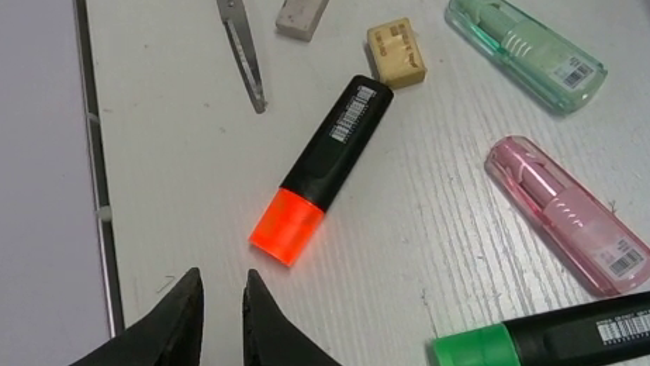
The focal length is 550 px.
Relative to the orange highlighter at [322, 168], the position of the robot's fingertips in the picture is lower.
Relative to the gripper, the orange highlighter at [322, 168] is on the right.
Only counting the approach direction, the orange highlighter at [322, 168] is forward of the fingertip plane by 11.4 centimeters.
